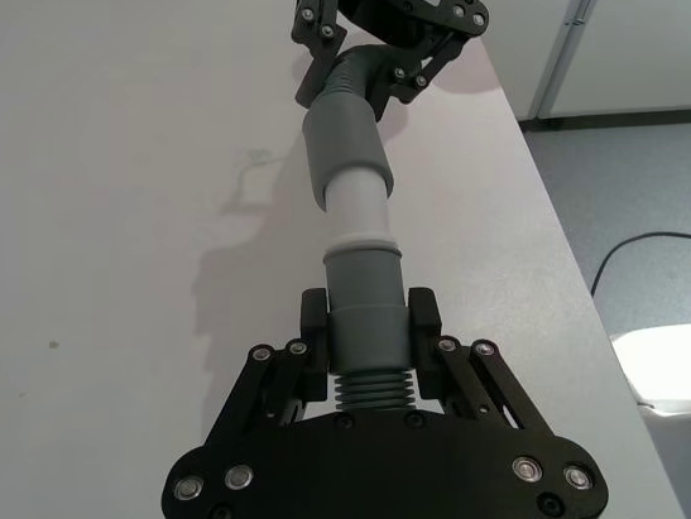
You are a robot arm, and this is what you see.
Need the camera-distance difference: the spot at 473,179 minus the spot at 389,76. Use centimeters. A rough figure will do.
approximately 13 centimetres

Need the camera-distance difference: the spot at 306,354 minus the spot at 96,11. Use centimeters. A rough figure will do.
approximately -35 centimetres

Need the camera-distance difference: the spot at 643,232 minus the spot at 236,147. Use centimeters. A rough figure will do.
approximately 69 centimetres

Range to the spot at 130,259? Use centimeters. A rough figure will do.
approximately 31 centimetres

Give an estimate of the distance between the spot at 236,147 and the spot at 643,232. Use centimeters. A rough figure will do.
approximately 101 centimetres

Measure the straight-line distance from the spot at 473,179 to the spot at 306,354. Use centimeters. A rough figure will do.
approximately 25 centimetres

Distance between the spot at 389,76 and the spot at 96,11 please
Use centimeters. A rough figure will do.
approximately 42 centimetres

